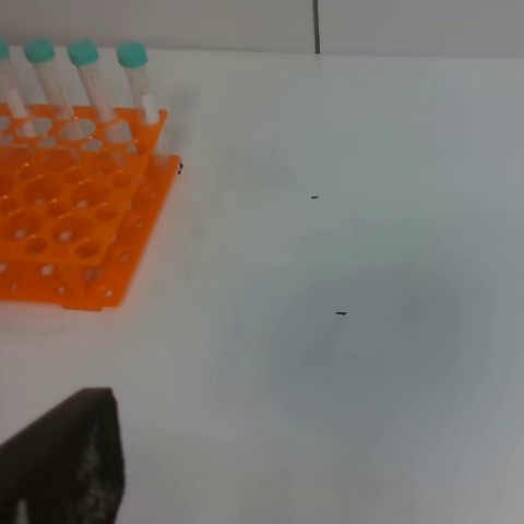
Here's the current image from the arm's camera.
How far must the end effector travel sideways and vertically to aim directly at the teal-green cap at 130,51? Round it. 6 inches to the left and 1 inch up, roughly.
